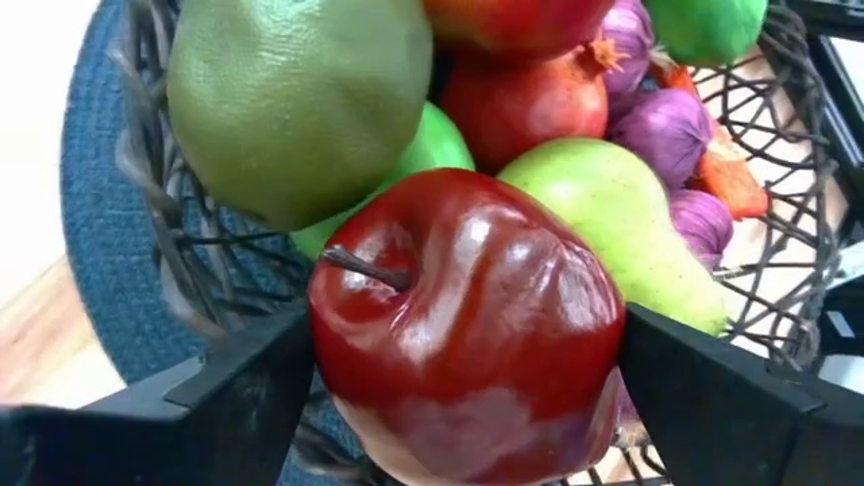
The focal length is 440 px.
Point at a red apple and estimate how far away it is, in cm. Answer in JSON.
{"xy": [466, 324], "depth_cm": 8.3}
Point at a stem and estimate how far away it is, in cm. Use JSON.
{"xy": [362, 266], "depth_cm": 9.4}
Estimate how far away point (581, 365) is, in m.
0.087
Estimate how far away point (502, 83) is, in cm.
15.9
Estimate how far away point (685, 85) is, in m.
0.225
